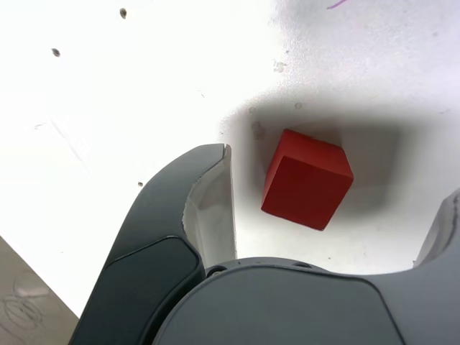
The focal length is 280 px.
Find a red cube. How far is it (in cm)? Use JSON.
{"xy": [309, 179], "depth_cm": 15.0}
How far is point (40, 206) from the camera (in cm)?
26.4
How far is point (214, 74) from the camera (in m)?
0.171
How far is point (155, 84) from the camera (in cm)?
18.1
